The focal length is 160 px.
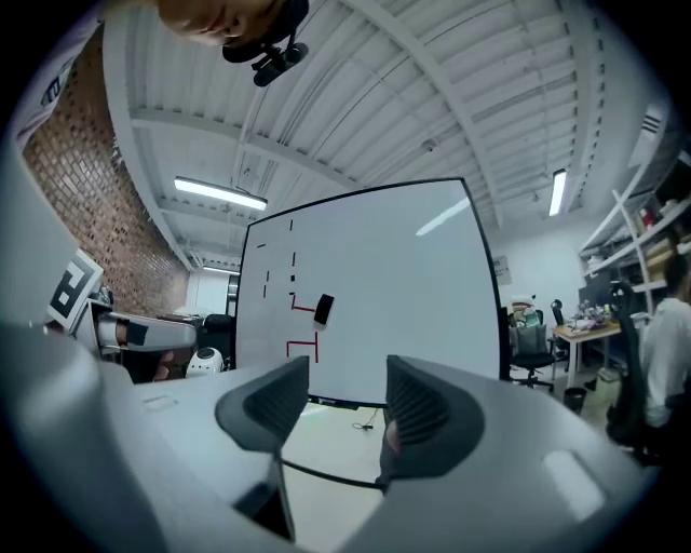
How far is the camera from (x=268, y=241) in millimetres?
824

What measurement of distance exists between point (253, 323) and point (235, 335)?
0.158 metres

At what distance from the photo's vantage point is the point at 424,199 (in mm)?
611

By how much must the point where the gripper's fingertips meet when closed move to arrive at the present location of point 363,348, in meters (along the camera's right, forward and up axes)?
(0.062, 0.439, -0.201)

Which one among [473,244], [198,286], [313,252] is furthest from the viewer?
[198,286]

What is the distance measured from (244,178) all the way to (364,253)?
7.479 feet

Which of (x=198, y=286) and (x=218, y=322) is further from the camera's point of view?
(x=198, y=286)

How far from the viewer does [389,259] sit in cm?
59.6

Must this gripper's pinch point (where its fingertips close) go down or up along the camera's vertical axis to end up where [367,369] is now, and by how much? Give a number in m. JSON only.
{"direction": "down", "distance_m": 0.274}

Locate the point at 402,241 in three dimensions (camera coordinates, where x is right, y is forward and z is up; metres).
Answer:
(0.208, 0.597, 0.134)

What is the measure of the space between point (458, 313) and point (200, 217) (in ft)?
11.939

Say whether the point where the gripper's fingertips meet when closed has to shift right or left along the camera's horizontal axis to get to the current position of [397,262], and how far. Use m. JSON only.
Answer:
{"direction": "right", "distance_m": 0.192}

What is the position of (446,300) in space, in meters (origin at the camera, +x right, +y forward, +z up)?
(0.335, 0.500, -0.083)

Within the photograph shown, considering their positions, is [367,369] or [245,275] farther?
[245,275]

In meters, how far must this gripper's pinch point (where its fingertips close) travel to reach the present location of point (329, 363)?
0.539

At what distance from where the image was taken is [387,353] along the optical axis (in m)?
0.517

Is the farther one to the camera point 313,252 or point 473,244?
point 313,252

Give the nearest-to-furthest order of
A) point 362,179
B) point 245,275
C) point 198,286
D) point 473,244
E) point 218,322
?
point 473,244 → point 245,275 → point 218,322 → point 362,179 → point 198,286

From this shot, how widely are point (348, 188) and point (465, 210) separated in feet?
5.740

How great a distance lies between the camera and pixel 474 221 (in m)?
0.527

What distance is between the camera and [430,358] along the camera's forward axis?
47.1 centimetres

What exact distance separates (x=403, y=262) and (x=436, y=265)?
0.396 ft

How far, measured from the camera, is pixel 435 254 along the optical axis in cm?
54.7

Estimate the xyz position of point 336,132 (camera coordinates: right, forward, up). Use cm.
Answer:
(-11.8, 137.8, 151.2)

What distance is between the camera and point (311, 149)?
1.566m

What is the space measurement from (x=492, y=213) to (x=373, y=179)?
268.8 cm

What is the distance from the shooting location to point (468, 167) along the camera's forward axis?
1.687m
